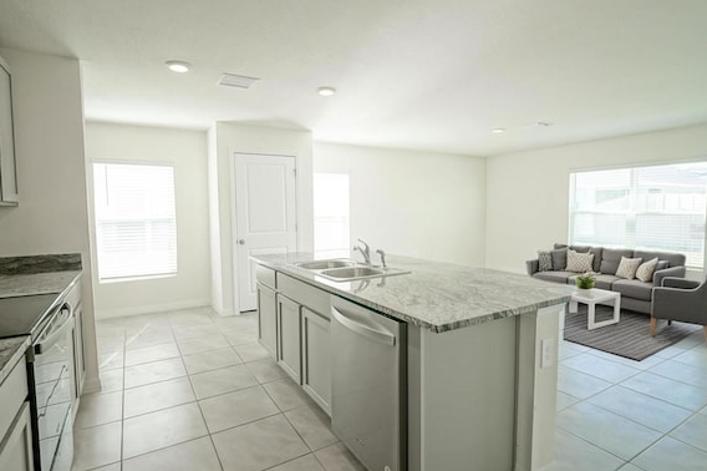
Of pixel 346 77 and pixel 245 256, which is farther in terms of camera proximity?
pixel 245 256

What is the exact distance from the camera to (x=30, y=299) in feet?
5.72

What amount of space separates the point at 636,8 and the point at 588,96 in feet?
5.76

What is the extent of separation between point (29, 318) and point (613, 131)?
6.67 m

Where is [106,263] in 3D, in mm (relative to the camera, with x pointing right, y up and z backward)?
(-3134, -352, -4448)

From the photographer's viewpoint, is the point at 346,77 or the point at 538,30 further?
the point at 346,77

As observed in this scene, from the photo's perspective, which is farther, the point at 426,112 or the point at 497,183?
the point at 497,183

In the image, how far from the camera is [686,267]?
5172 mm

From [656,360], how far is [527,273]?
10.3 ft

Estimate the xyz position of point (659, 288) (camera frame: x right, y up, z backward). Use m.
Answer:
(3.14, -0.54, -3.89)

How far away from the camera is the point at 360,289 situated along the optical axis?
1.93m

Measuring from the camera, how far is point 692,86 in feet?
11.4

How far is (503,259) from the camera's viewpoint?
7718mm

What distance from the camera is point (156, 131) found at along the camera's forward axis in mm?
4600

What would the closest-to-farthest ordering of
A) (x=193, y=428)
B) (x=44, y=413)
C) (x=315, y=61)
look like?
(x=44, y=413) < (x=193, y=428) < (x=315, y=61)

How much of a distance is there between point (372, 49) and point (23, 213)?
2.67 m

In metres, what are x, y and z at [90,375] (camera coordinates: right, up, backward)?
(-2.00, -1.06, -2.67)

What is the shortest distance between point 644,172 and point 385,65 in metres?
4.96

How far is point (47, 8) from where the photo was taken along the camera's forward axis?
1907 millimetres

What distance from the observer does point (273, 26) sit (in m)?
2.19

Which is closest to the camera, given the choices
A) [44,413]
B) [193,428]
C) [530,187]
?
[44,413]

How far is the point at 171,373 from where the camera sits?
299 cm

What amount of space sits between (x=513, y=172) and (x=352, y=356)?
263 inches
